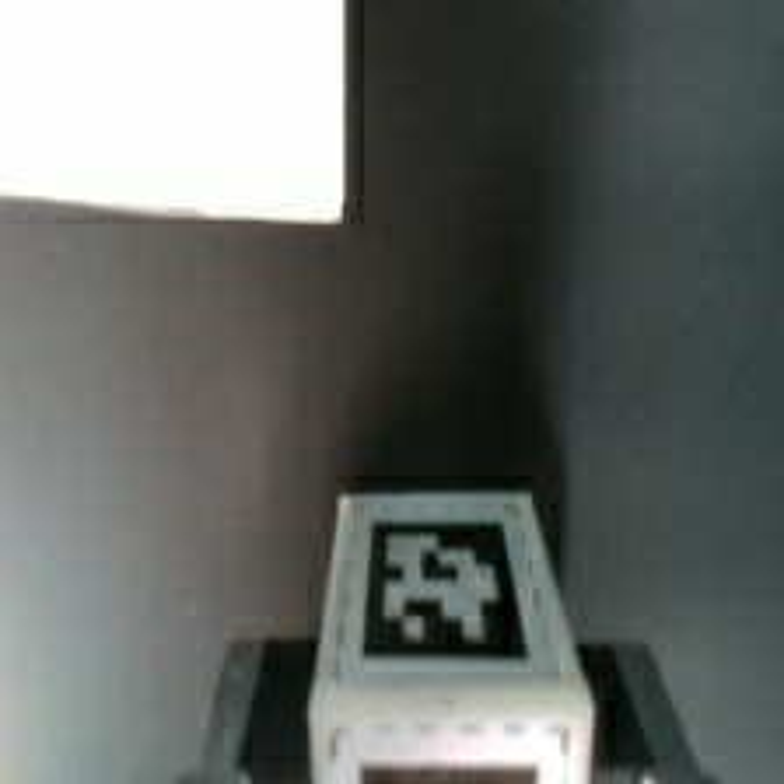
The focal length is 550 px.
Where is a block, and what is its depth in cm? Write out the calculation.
Location: (446, 656)
Edge pixels: (320, 638), (572, 638)
Size in pixels = 572 - 320 = 252 px
True size ≈ 2.8 cm
Distance from the camera = focal length × true size / size in pixels = 550 × 2.8 / 252 = 6.1 cm
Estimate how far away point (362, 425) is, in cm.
8.8
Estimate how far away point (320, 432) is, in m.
0.088
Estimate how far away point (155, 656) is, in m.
0.096
